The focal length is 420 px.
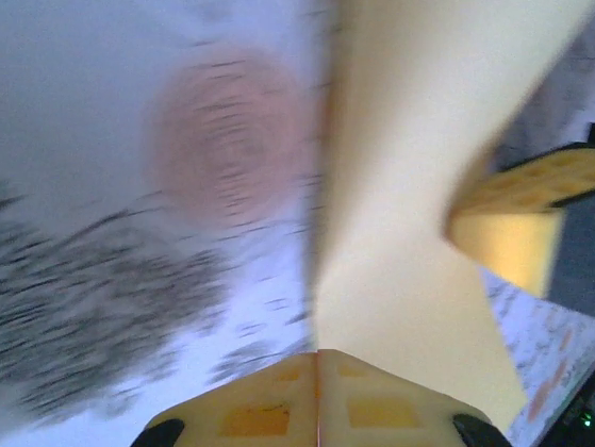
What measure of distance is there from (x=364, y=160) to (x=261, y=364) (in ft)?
0.222

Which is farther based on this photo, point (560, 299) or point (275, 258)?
point (560, 299)

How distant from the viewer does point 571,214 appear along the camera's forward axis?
0.134 metres

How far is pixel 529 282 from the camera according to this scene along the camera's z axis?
0.146 m

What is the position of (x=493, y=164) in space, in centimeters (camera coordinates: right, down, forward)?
(8.6, -2.6, 17.8)

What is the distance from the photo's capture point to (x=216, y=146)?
0.094 metres

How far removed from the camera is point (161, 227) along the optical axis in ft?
0.297

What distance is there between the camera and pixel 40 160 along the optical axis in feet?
0.241

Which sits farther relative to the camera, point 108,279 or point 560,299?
point 560,299

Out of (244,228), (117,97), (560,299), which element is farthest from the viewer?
(560,299)

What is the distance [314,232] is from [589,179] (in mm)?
104

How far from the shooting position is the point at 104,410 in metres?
0.094

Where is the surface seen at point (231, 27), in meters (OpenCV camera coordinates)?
(-0.014, -0.042, 0.088)

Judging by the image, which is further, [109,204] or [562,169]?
[562,169]

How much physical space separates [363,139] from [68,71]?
3.06 inches

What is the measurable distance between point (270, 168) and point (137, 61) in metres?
0.039

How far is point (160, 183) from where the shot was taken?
88 millimetres

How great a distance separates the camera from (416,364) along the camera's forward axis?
18.1 cm

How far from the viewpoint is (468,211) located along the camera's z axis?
0.159 meters

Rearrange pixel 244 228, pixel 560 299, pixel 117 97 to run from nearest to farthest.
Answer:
pixel 117 97, pixel 244 228, pixel 560 299

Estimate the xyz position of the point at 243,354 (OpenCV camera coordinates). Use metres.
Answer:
(-0.015, 0.036, 0.115)

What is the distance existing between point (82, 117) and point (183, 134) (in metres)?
0.019
